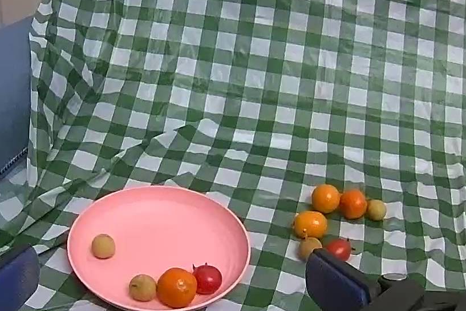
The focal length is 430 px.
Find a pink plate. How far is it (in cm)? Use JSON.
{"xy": [172, 219], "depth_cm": 51.0}
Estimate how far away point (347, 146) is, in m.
0.65
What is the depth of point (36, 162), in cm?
53.3
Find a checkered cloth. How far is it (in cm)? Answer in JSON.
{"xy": [349, 53], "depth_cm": 69.1}
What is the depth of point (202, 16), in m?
0.74
